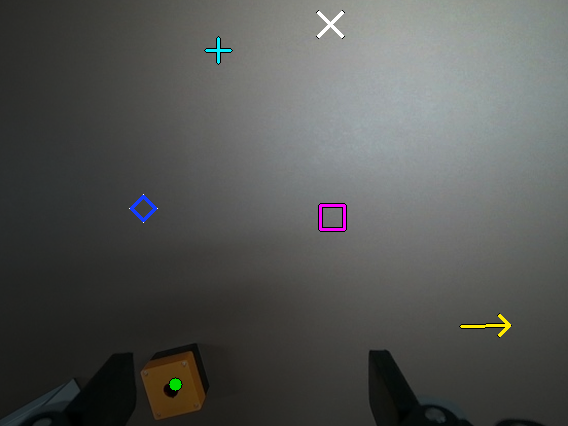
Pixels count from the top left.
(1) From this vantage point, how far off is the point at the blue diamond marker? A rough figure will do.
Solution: Roughly 61 centimeters from the viewpoint.
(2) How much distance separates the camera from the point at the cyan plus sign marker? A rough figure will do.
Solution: 60 centimeters or so.
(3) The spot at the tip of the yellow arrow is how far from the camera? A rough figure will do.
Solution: The depth is 62 centimeters.
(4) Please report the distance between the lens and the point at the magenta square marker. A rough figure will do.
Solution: Estimated at 61 centimeters.
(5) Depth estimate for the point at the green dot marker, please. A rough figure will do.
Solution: Looks like 56 centimeters.
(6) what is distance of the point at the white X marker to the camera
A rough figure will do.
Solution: Looks like 59 centimeters.
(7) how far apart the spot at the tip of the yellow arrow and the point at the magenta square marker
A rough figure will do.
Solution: Approximately 32 centimeters.
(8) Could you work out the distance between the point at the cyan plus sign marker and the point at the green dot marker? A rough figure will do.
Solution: The distance is about 49 centimeters.
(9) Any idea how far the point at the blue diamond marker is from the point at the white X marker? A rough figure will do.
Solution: Roughly 40 centimeters in a straight line.
